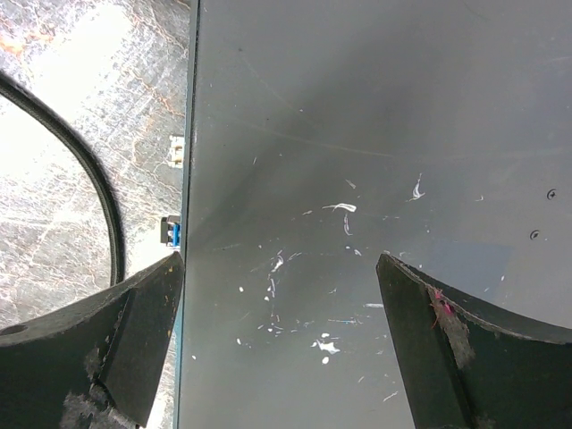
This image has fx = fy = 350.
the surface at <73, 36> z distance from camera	161 mm
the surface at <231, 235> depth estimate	165 mm
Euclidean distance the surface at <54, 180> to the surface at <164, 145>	61 mm
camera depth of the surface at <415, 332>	110 mm
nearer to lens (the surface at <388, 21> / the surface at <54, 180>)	The surface at <388, 21>
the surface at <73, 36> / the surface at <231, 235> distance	118 mm
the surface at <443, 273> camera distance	193 mm
